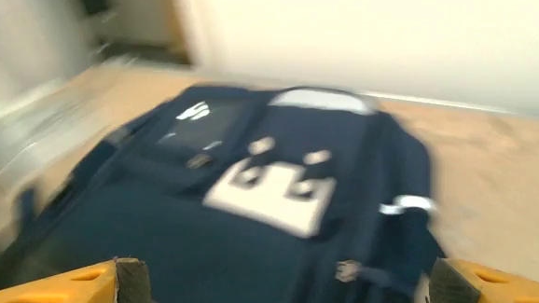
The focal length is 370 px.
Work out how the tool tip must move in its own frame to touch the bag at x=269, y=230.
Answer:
1.6 centimetres left / 12.6 centimetres down / 16.8 centimetres forward
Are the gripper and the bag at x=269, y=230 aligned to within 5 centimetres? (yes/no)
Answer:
No
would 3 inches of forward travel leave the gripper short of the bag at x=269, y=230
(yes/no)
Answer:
Yes
